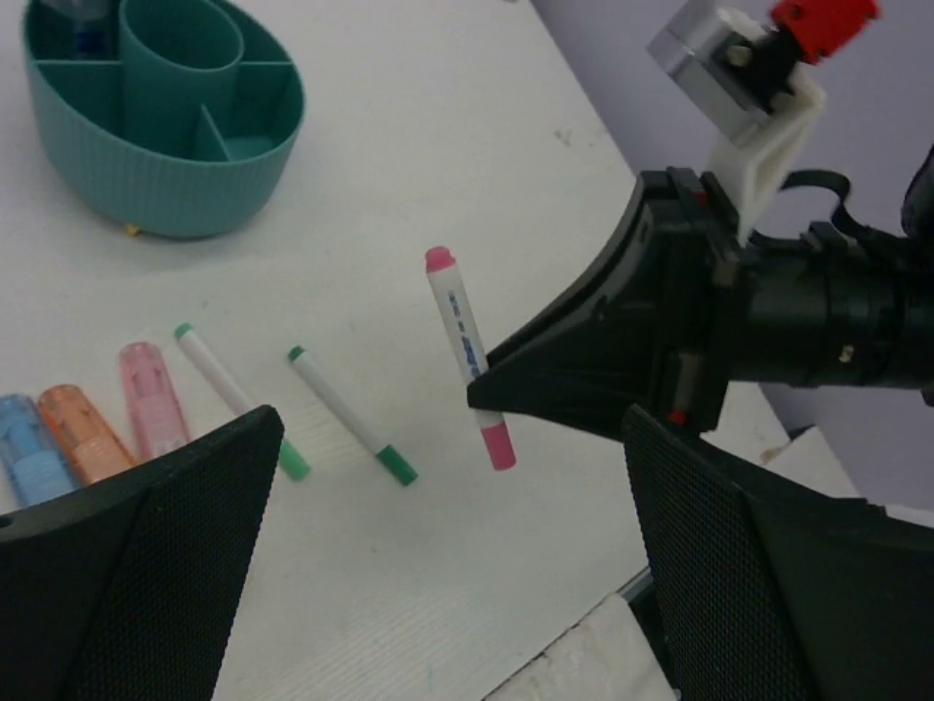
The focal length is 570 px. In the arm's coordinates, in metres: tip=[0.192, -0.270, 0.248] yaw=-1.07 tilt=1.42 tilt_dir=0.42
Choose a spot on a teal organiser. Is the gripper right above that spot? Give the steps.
Teal organiser: pixel (161, 175)
Going straight down, the gripper lands at: (258, 589)
Offset right in the picture ≈ -0.108 m
Offset up in the picture ≈ 0.194 m
Picture right, in the arm's axes = (cos(yaw), sin(yaw)) = (cos(-1.07), sin(-1.07)) = (0.480, -0.877)
Picture up, in the arm's axes = (-sin(yaw), cos(yaw)) = (0.877, 0.480)
Move = offset right × picture right + offset up × picture up = -0.108 × (0.480, -0.877) + 0.194 × (0.877, 0.480) = (0.118, 0.188) m
Goal = tip + move = (0.192, -0.270) + (0.118, 0.188) = (0.310, -0.082) m
Distance to move = √(0.118² + 0.188²) = 0.222 m
Lined up (within 0.02 m)? 0.222 ≥ 0.02, so no
